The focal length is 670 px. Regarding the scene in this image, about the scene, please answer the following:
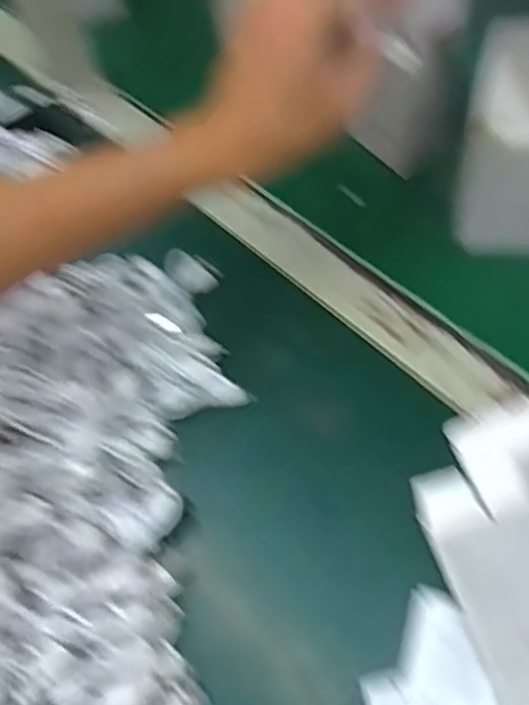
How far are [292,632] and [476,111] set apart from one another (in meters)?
0.34

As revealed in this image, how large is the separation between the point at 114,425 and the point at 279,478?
0.351 ft

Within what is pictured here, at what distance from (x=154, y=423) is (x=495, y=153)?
285mm

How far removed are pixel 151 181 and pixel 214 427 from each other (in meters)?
0.16

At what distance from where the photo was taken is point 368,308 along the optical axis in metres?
0.46

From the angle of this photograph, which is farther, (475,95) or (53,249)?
(475,95)

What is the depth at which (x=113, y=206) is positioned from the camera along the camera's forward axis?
36.5 cm

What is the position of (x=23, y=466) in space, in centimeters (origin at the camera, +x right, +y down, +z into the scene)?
(-13.7, 6.4, 39.4)

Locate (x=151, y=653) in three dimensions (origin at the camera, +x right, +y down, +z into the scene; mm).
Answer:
(-58, 155, 359)

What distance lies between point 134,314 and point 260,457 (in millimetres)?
125

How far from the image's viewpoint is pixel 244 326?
0.46 m

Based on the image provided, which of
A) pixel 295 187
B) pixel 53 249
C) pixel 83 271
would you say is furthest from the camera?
pixel 295 187

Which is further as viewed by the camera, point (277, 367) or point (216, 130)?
point (277, 367)

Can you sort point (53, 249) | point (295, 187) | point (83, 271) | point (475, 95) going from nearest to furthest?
1. point (53, 249)
2. point (475, 95)
3. point (83, 271)
4. point (295, 187)

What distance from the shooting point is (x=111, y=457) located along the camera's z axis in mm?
401

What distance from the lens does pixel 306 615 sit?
0.41 metres

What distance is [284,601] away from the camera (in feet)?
1.34

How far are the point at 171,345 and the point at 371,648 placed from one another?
222 mm

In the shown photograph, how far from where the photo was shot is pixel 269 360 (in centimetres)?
44.8

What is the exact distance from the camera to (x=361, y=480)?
0.42 metres

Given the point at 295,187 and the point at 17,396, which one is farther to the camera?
the point at 295,187

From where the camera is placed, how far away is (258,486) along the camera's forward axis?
421 mm

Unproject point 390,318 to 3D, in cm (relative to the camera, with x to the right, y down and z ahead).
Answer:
(8.8, -2.4, 46.1)
